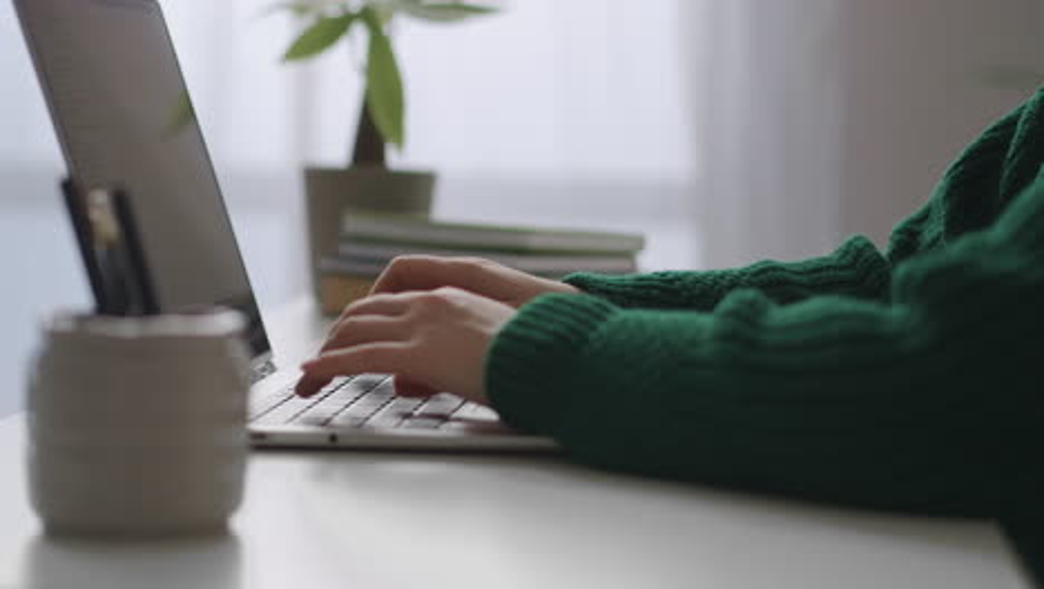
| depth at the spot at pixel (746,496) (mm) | 1019 |
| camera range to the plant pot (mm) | 1952 |
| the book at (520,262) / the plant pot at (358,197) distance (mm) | 206 |
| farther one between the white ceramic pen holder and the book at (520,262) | book |
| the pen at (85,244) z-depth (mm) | 972 |
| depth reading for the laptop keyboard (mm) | 1179 |
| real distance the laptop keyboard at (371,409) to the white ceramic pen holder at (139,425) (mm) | 278 |
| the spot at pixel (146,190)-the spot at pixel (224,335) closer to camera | spot at pixel (224,335) |
